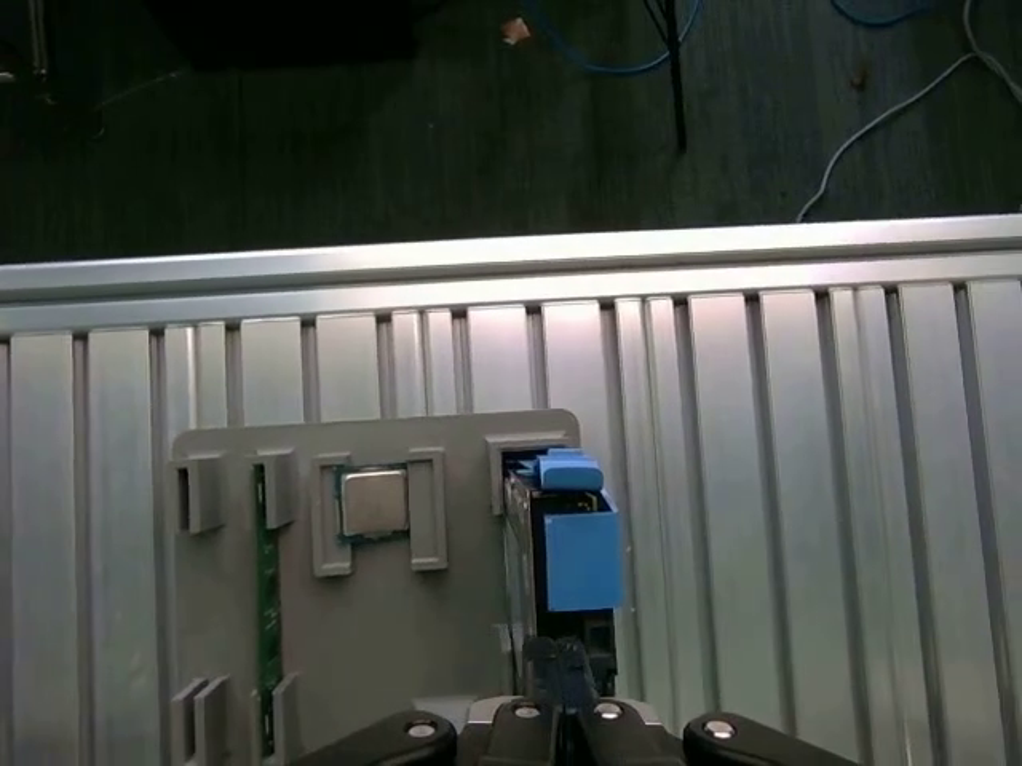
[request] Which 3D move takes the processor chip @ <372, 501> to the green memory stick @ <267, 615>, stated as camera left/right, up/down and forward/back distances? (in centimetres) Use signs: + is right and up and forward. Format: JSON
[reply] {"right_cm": -4.6, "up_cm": -5.0, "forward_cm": -1.4}
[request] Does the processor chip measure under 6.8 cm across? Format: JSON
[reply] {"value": true}
